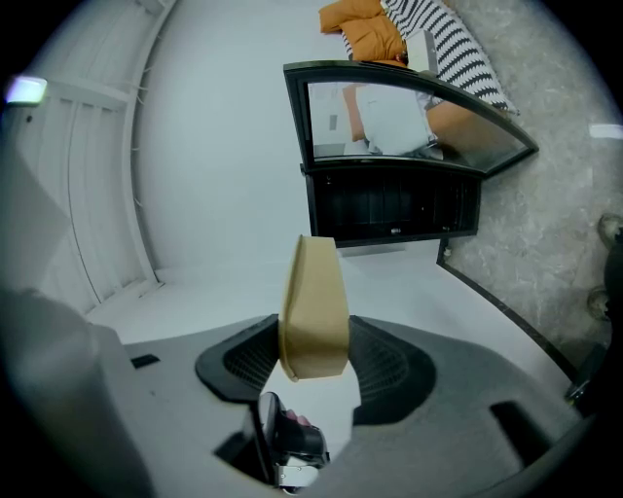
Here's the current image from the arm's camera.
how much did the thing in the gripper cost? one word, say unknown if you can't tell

unknown

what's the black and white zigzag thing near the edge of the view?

patterned fabric

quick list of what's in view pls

gripper, tan boxy object, open black cabinet, orange cushions, zigzag fabric, grey floor

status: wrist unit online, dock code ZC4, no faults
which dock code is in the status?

ZC4

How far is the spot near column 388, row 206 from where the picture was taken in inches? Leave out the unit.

35.0

